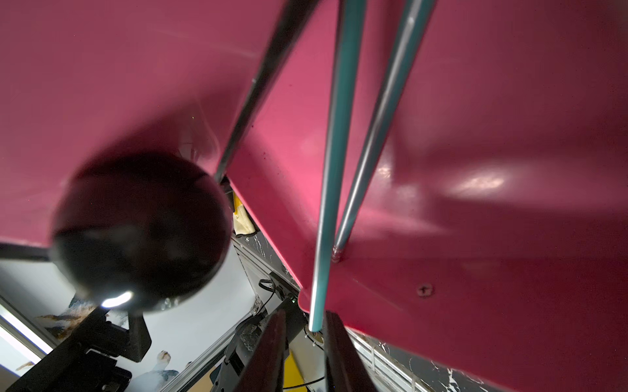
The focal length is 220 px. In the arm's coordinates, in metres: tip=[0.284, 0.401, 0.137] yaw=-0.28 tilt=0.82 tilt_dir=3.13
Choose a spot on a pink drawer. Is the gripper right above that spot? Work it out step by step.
Pink drawer: at (476, 136)
Going straight down, the gripper lands at: (375, 251)
Offset right in the image ≈ 0.022 m
Offset up in the image ≈ 0.073 m
Image right, in the arm's axes = (cos(yaw), sin(yaw)) = (cos(-0.28), sin(-0.28)) = (0.961, -0.276)
Image up, in the arm's axes = (-sin(yaw), cos(yaw)) = (0.276, 0.961)
Move = offset right · image right + offset up · image up = 0.022 · (0.961, -0.276) + 0.073 · (0.276, 0.961) = (0.041, 0.064) m
Goal = tip + move = (0.284, 0.401) + (0.041, 0.064) = (0.325, 0.465) m
Length of the move = √(0.041² + 0.064²) = 0.076 m
Lined up (within 0.02 m)? 0.076 ≥ 0.02, so no
